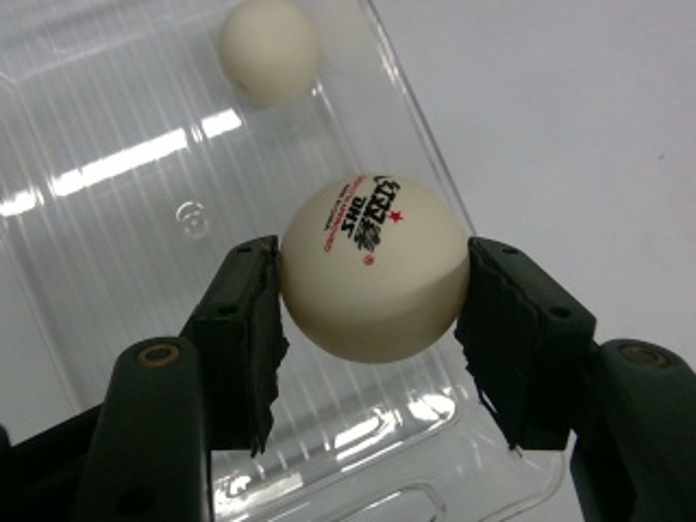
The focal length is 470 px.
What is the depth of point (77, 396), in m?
0.196
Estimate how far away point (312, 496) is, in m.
0.203
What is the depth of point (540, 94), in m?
0.219
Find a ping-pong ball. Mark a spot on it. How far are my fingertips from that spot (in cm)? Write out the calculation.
Where the fingertips would meet: at (371, 288), depth: about 11.2 cm
Ping-pong ball: at (375, 253), depth: about 9.0 cm
Forward = object depth - fingertip depth = 9.0 - 11.2 = -2.2 cm
Right of the fingertips: about -0.1 cm
Down from the fingertips: about -0.8 cm
Straight-line distance = sqrt(forward^2 + right^2 + down^2) = sqrt((-2.2)^2 + (-0.1)^2 + (-0.8)^2) = 2.3 cm
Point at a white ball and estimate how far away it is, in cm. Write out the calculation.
Position in the image: (268, 51)
Edges: (218, 52), (318, 52)
Apparent span = 318 - 218 = 100 px
True span: about 3.7 cm
Depth = focal length * true span / apparent span = 470 * 3.7 / 100 = 17.4 cm
